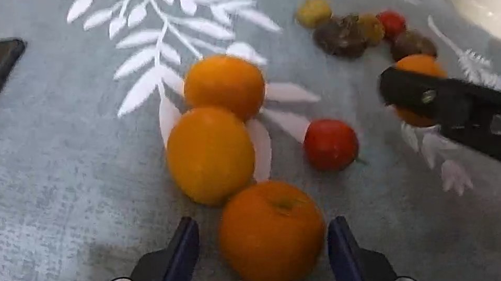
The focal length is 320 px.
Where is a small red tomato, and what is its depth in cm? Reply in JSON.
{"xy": [331, 145], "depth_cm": 15.0}
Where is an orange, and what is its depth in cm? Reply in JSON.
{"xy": [270, 225], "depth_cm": 10.3}
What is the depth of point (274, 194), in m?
0.112
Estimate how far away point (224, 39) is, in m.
0.223
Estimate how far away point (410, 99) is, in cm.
13.1
